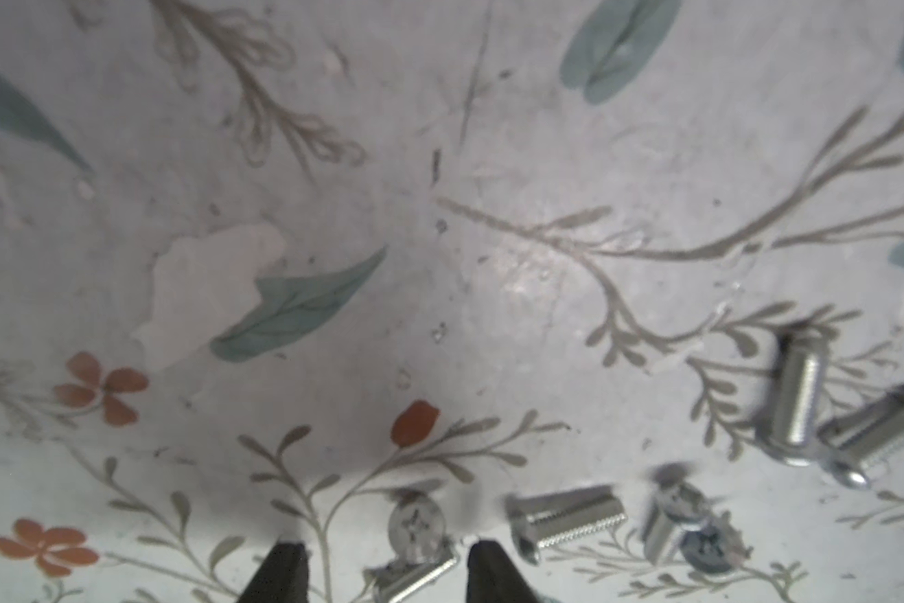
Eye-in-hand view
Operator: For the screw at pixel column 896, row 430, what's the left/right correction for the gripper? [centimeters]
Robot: right 10.1
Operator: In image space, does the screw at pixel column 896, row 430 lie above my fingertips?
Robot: yes
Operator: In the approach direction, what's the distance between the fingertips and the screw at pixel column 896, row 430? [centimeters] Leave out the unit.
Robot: 1.1
